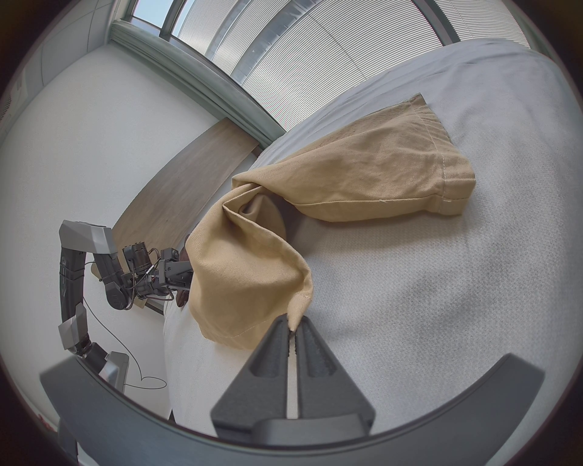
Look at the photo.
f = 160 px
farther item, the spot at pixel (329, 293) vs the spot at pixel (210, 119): the spot at pixel (210, 119)
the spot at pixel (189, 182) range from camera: 35 inches
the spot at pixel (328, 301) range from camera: 4 inches
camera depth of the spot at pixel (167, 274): 10 inches
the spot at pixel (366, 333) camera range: 3 inches
